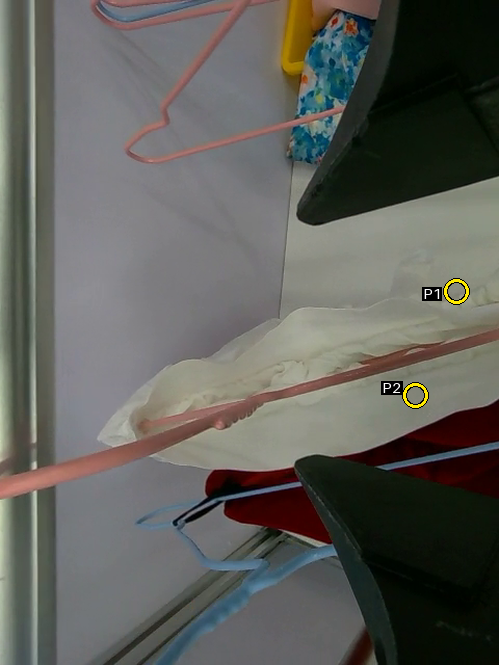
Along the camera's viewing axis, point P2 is 22.3 centimetres out.
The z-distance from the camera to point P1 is 50.8 centimetres.
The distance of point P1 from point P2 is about 34.2 centimetres.
